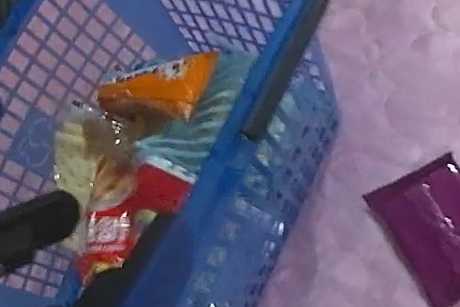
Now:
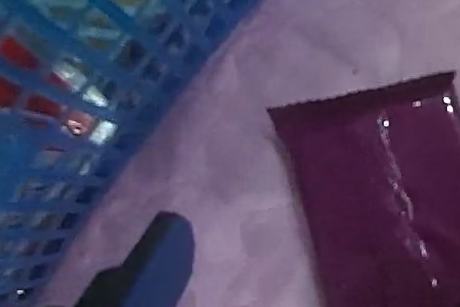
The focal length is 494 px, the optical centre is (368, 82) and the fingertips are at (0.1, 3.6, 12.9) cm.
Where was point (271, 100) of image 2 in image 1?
[363, 191]
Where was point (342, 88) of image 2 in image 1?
[397, 175]
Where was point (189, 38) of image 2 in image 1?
[308, 168]
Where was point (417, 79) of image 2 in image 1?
[433, 161]
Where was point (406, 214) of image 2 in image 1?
[450, 227]
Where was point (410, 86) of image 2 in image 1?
[431, 165]
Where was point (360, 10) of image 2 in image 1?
[391, 132]
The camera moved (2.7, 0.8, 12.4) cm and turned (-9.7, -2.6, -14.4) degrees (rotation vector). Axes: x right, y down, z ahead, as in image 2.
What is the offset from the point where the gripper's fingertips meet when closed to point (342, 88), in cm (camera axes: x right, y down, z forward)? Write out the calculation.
Match in image 1: (397, 175)
Lens distortion: small
With the camera's turn undone = (397, 175) rotated by (9.7, 2.6, 14.4) degrees = (405, 98)
Parallax in x = 405 − 342 = 63 px
Pixels from centre = 405 − 368 = 37 px
Depth = (focal length × move right − pixels from centre × move ahead) ÷ parallax = (494 × 2.7 − 37 × 12.4) ÷ 63 = (1333.8 − 458.8) ÷ 63 = 875 ÷ 63 = 13.9 cm
Right of the camera = (x − centre x) × depth ÷ focal length = (342 − 368) × 13.9 ÷ 494 = -0.7 cm
Down from the camera = (y − centre y) × depth ÷ focal length = (88 − 82) × 13.9 ÷ 494 = 0.2 cm
Offset = (right, down, depth) − fingertips = (-0.7, 0.2, 13.9) − (0.1, 3.6, 12.9) = (-0.8, -3.4, 1.0) cm
Is that point where the fingertips would close? no
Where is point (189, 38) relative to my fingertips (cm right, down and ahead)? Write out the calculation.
Match in image 1: (308, 168)
Lens distortion: small
With the camera's turn undone = (308, 168) rotated by (9.7, 2.6, 14.4) degrees = (322, 70)
Parallax in x = 322 − 189 = 133 px
Pixels from centre = 322 − 368 = -46 px
Depth = (focal length × move right − pixels from centre × move ahead) ÷ parallax = (494 × 2.7 − (-46) × 12.4) ÷ 133 = (1333.8 − (-570.4)) ÷ 133 = 1904.2 ÷ 133 = 14.3 cm
Right of the camera ≈ -5.5 cm
Down from the camera ≈ -1.3 cm
Offset = (right, down, depth) − fingertips = (-5.5, -1.3, 14.3) − (0.1, 3.6, 12.9) = (-5.6, -4.9, 1.4) cm
Is that point where the fingertips would close? no
